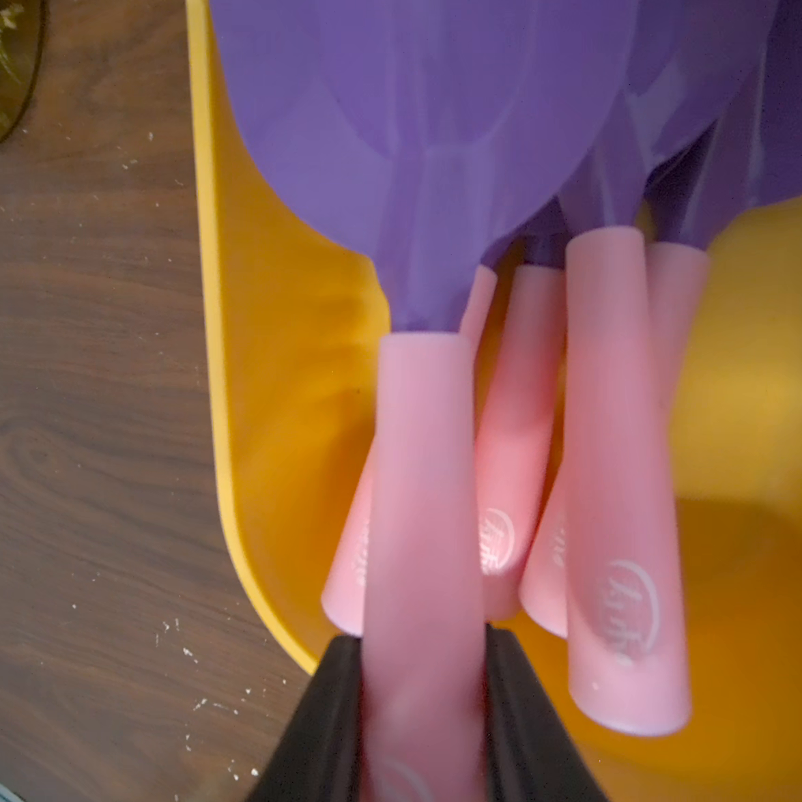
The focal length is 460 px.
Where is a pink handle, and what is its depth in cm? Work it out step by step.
Location: (423, 617)
Endpoints: (370, 569), (479, 569)
Size in pixels = 479 − 370 = 109 px
Physical size ≈ 1.8 cm
Depth = focal length × physical size / size in pixels = 460 × 1.8 / 109 = 7.6 cm
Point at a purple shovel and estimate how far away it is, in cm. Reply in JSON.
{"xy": [423, 105], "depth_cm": 7.7}
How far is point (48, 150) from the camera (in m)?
0.238
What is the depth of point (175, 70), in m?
0.198
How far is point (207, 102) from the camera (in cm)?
10.9
